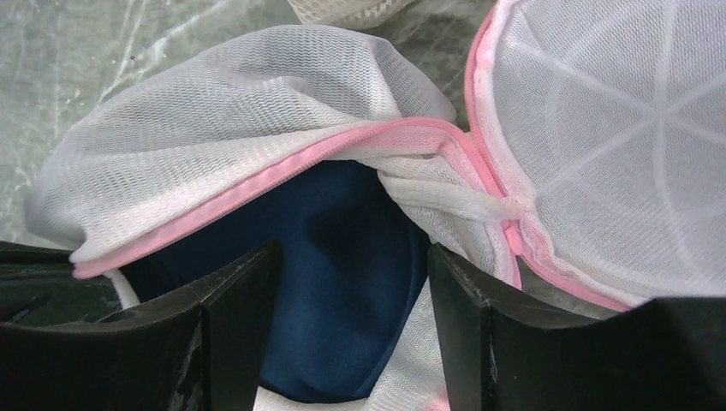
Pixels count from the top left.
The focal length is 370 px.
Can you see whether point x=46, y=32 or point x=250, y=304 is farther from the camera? point x=46, y=32
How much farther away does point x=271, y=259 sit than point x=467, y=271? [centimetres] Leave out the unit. 2.9
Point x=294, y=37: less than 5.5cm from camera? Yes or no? No
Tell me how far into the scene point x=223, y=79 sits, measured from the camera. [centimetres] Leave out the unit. 12.5
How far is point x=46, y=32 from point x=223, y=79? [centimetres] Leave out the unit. 29.3
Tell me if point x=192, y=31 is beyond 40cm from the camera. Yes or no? No
